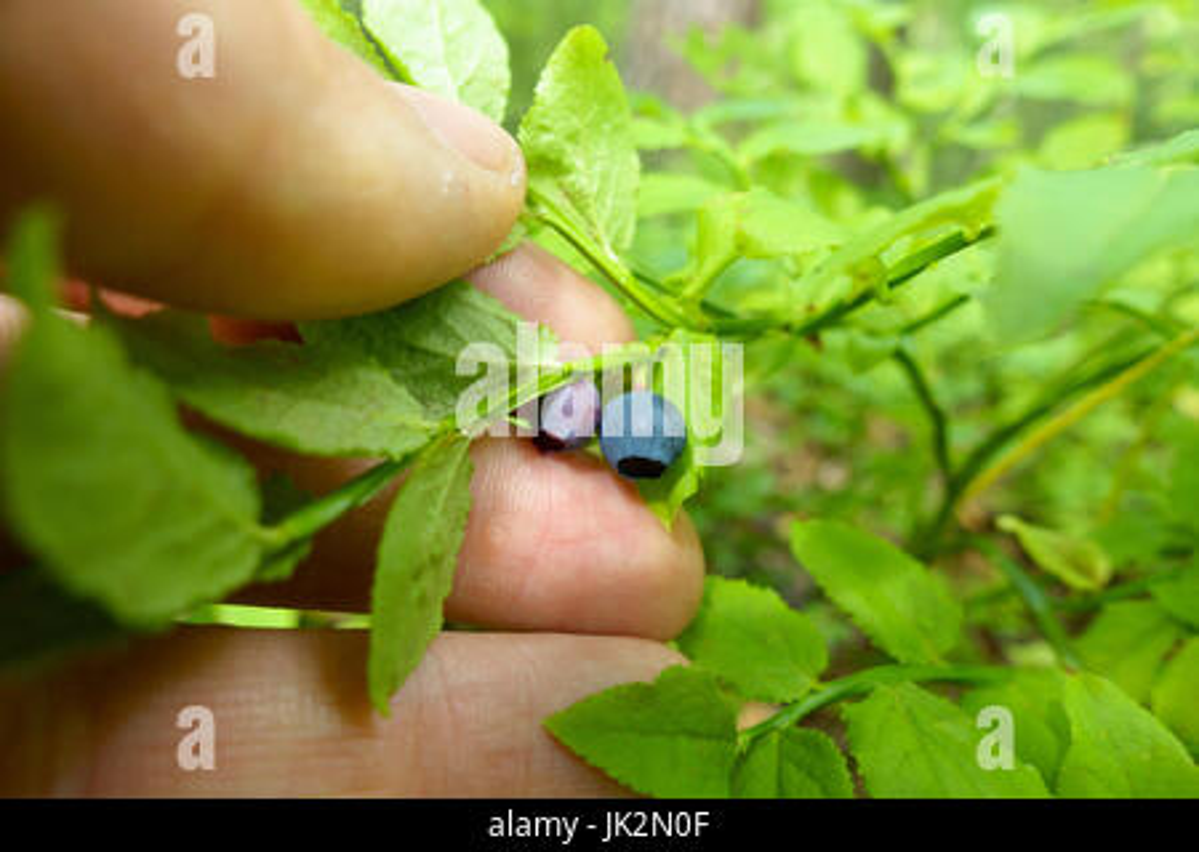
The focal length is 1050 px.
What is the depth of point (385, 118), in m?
0.089
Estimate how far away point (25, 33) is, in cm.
7.3
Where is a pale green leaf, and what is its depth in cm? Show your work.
Position in the image: (416, 563)
Endpoints: (379, 712), (451, 435)
Span in the image = sqrt((451 - 379)^2 + (712 - 435)^2) = 286 px
Actual span: about 2.3 cm
Distance from the camera = focal length * actual span / span in the image = 1050 * 2.3 / 286 = 8.4 cm
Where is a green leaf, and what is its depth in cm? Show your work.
Position in the image: (283, 390)
Endpoints: (126, 342), (430, 435)
Span in the image = sqrt((430 - 126)^2 + (435 - 342)^2) = 318 px
Actual span: about 2.5 cm
Distance from the camera = focal length * actual span / span in the image = 1050 * 2.5 / 318 = 8.3 cm
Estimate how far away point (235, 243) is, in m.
0.086
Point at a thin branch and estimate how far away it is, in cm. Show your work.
Position in the image: (869, 685)
Endpoints: (742, 733), (1008, 672)
Span in the image = sqrt((1008 - 742)^2 + (733 - 672)^2) = 273 px
Actual span: about 2.7 cm
Distance from the camera = focal length * actual span / span in the image = 1050 * 2.7 / 273 = 10.4 cm
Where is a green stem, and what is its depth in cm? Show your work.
Position in the image: (859, 299)
Endpoints: (718, 331), (992, 235)
Span in the image = sqrt((992 - 718)^2 + (331 - 235)^2) = 290 px
Actual span: about 2.5 cm
Distance from the camera = focal length * actual span / span in the image = 1050 * 2.5 / 290 = 9.1 cm
